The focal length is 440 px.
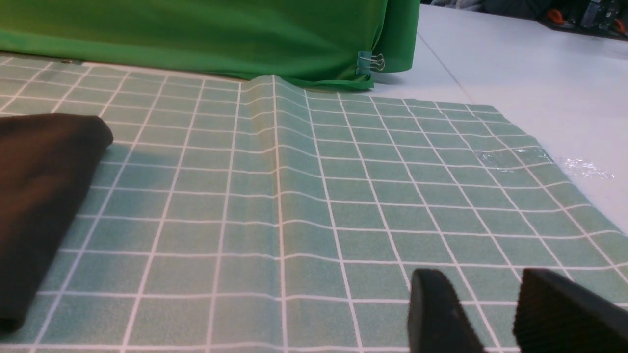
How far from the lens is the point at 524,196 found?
17.65 inches

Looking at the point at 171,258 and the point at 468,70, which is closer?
the point at 171,258

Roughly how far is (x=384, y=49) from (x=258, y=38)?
18.4cm

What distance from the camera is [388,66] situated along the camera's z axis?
2.207 feet

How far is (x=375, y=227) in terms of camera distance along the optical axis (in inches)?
14.43

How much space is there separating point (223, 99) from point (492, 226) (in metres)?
0.338

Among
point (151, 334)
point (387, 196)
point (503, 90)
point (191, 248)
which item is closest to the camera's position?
point (151, 334)

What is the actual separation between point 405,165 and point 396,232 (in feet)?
0.402

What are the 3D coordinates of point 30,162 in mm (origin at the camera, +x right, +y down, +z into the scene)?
(-222, -17, 339)

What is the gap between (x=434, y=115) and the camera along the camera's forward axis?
1.962ft

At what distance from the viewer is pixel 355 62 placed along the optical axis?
25.26 inches

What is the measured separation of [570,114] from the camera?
68.1 cm

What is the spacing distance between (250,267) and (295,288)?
0.114 feet

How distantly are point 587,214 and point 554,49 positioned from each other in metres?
0.750

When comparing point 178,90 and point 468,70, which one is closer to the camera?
point 178,90

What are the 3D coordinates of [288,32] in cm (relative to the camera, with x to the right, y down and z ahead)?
(-4.8, -21.0, 61.4)

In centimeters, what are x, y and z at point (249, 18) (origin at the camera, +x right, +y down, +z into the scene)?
(-9.9, -22.3, 59.9)

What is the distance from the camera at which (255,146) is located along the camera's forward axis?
44.9cm

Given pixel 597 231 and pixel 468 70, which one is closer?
pixel 597 231

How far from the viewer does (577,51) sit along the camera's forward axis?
1.057 meters

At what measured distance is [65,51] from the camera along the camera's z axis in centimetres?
57.1

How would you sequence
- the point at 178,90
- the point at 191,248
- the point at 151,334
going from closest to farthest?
1. the point at 151,334
2. the point at 191,248
3. the point at 178,90

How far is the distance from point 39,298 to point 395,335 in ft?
0.691
